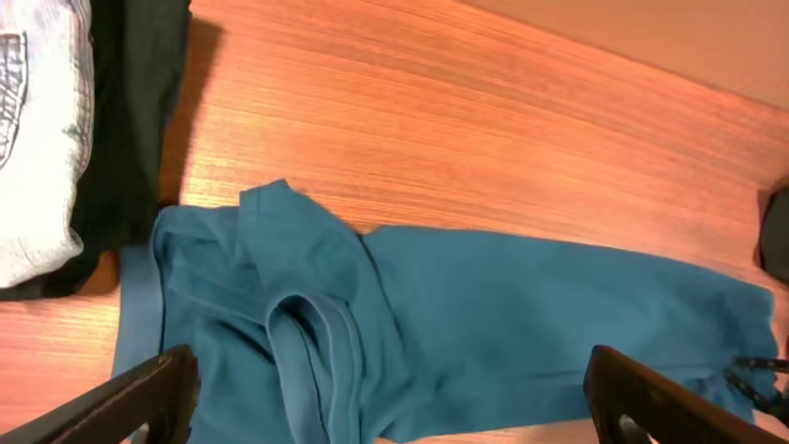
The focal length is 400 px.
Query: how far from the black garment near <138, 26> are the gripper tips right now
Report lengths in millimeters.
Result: That's about 355 millimeters.
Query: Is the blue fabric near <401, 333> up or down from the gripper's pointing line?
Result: It's down in the gripper's frame.
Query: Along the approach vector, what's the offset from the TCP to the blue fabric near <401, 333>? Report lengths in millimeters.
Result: 215 millimeters forward.
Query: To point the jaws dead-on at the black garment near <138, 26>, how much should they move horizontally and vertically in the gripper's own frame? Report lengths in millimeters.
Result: Shift 204 millimeters left and 74 millimeters up.
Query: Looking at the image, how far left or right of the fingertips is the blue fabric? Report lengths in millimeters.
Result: It comes to 6 millimeters right.
